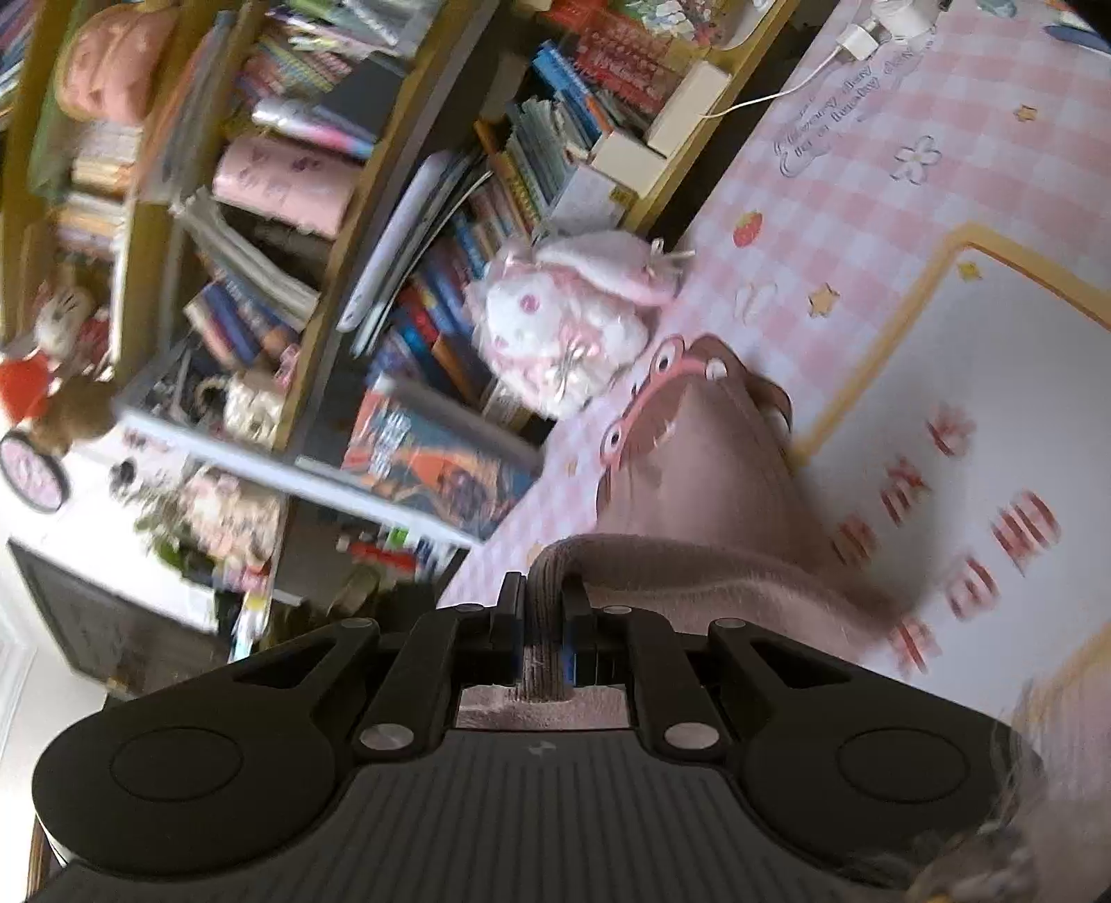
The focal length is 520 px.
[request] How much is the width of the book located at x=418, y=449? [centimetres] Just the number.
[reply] 23.1
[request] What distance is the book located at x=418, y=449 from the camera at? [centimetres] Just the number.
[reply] 63.5
